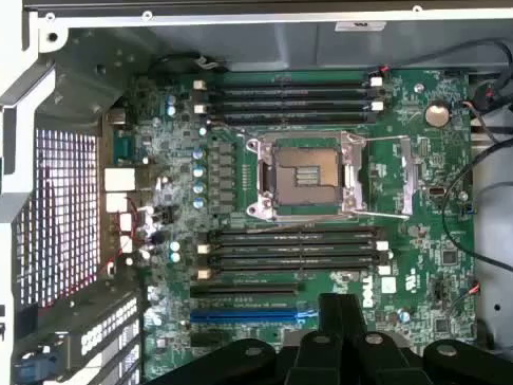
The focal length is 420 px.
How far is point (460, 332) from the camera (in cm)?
35.4
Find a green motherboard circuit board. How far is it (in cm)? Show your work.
Pixel: (292, 186)
Edges: (144, 228), (439, 204)
Size in the image = sqrt((439 - 144)**2 + (228 - 204)**2) = 296 px
Real size ~ 25.5 cm
Depth = focal length * real size / size in the image = 420 * 25.5 / 296 = 36.2 cm
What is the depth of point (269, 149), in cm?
35.6
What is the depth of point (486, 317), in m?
0.368
